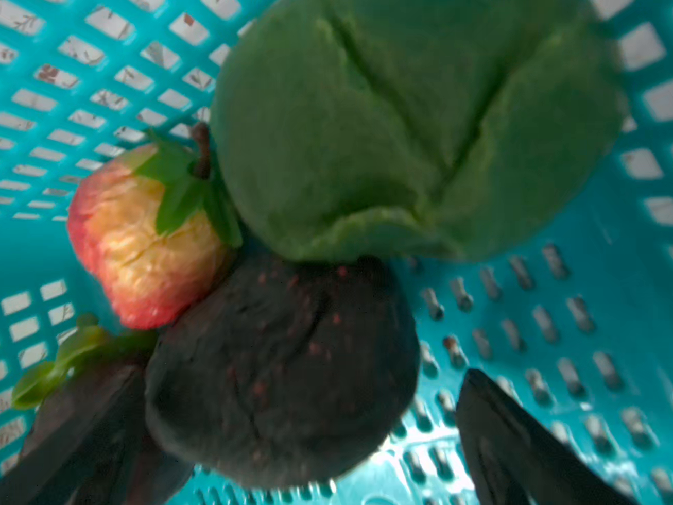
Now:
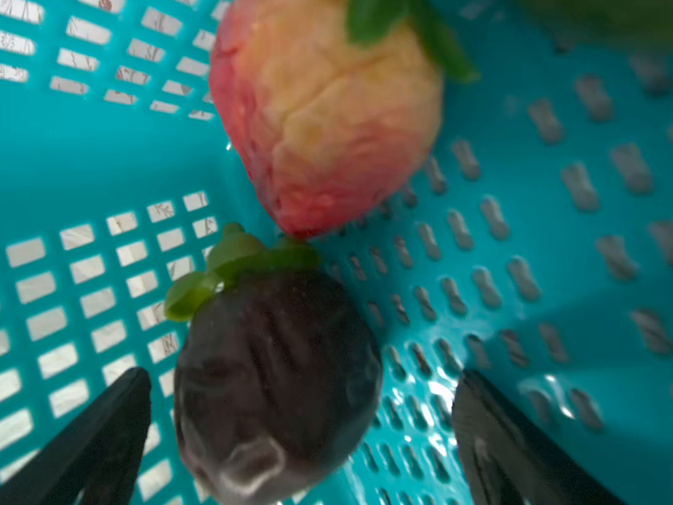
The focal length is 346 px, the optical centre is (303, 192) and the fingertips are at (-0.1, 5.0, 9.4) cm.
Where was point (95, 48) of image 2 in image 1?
out of view
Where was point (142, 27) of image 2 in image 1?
[12, 173]
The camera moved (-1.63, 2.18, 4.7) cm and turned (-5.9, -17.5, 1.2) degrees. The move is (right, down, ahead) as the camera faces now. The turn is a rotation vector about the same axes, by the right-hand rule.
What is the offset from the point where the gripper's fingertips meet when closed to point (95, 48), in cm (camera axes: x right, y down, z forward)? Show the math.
Same point in image 1: out of view, so can't triangulate
Depth ~ 8.8 cm
Right of the camera ~ -5.3 cm
Down from the camera ~ -3.4 cm
From the fingertips = (right, down, depth) - fingertips = (-5.3, -3.4, 8.8) - (-0.1, 5.0, 9.4) = (-5.2, -8.4, -0.6) cm
If I closed now, would that point be between the fingertips? no
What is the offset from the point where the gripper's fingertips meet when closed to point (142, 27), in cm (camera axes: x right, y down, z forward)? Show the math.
Same point in image 1: (12, 173)
Lens distortion: small
Corrected for the turn = (12, 173) rotated by (5.9, 17.5, -1.2) degrees = (157, 147)
Shift in y = 147 - 27 = 120 px
Pixels from centre = 147 - 192 = -45 px
Depth = (focal length * move down - pixels from centre * move ahead) / shift = (346 * 2.18 - (-45) * 4.7) / 120 = (754.28 - (-211.5)) / 120 = 965.78 / 120 = 8.0 cm
Right of the camera ~ -3.8 cm
Down from the camera ~ -3.6 cm
From the fingertips = (right, down, depth) - fingertips = (-3.8, -3.6, 8.0) - (-0.1, 5.0, 9.4) = (-3.7, -8.6, -1.4) cm
If I closed now, would that point be between the fingertips? no
